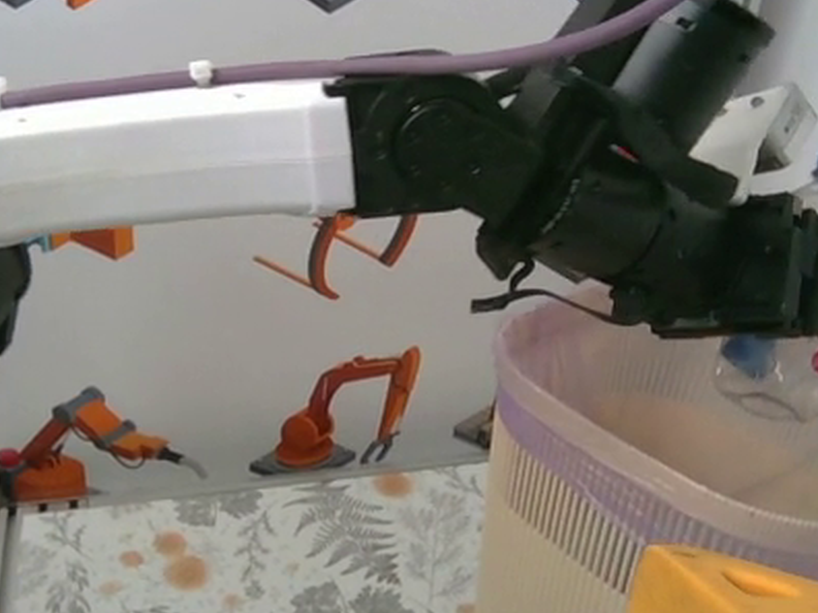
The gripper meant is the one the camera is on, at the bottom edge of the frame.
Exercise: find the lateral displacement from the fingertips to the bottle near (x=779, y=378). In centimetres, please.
24.0 cm right
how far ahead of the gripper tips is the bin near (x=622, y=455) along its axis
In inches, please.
11.2 in
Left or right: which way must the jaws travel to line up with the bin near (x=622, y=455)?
right
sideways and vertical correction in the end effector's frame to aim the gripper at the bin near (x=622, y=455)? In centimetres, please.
17.0 cm right, 20.0 cm down
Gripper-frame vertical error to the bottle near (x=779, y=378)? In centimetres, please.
14.8 cm down
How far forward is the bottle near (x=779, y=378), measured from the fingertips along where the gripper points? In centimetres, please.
28.0 cm
